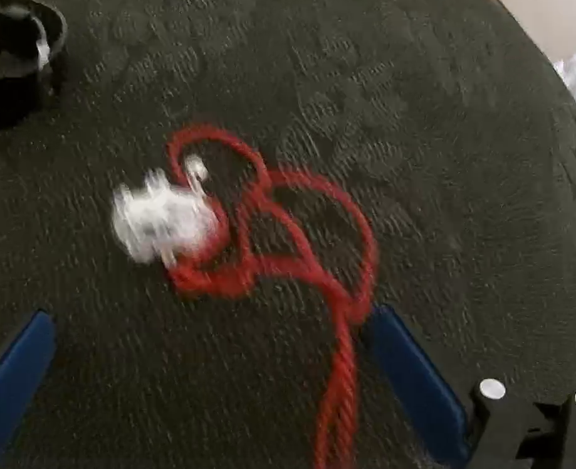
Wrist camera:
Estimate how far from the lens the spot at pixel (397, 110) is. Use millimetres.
161
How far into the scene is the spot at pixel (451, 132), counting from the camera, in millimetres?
163
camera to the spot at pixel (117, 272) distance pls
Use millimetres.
114
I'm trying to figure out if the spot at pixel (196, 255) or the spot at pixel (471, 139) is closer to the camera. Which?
spot at pixel (196, 255)
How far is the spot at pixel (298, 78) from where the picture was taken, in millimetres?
158
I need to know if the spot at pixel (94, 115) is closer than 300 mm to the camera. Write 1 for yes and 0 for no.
1
